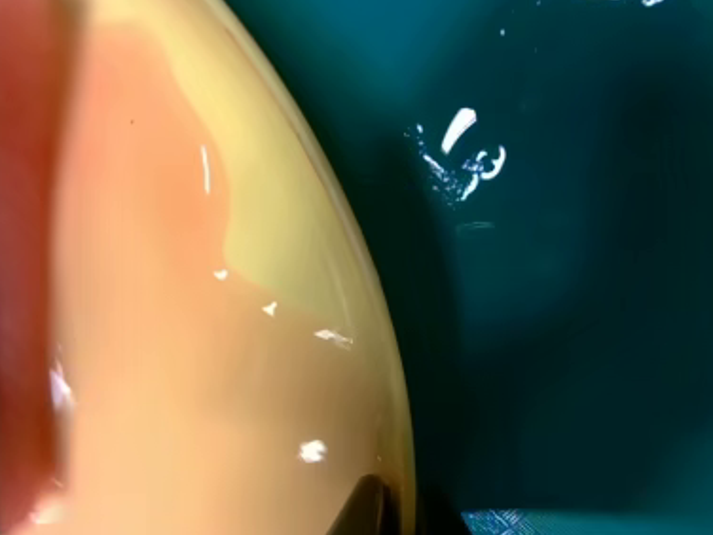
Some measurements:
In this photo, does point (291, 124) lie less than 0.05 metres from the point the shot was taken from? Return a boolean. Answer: False
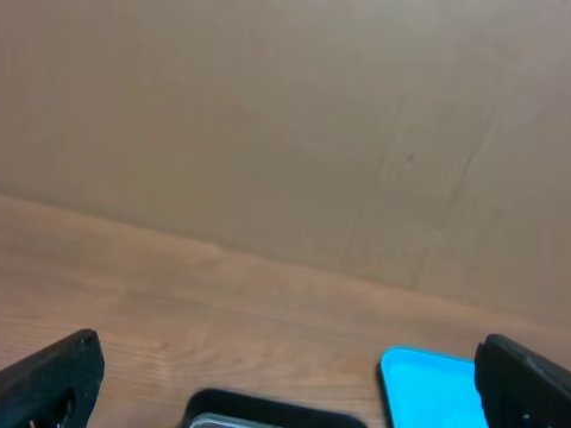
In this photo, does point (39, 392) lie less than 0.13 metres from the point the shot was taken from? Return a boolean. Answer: True
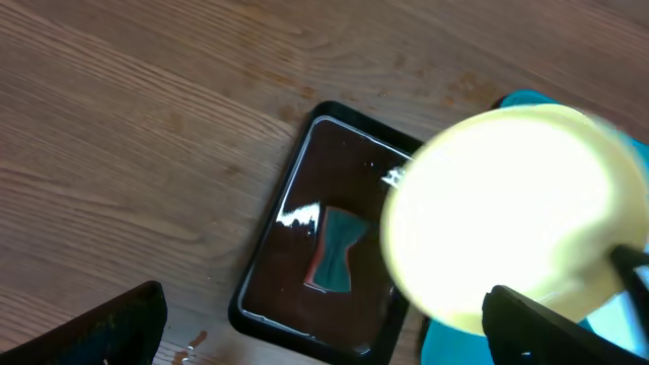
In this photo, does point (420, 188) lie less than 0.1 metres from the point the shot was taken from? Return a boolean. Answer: False
